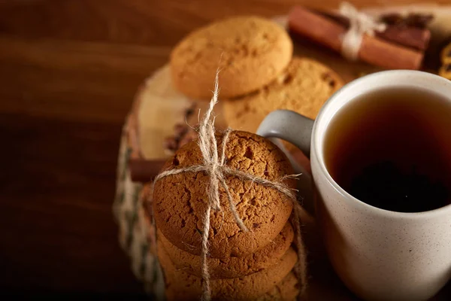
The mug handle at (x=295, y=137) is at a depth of 35.3 centimeters.
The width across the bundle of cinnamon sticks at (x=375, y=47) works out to 2.8 centimeters.
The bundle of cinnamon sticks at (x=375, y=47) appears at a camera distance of 46.4 centimeters.
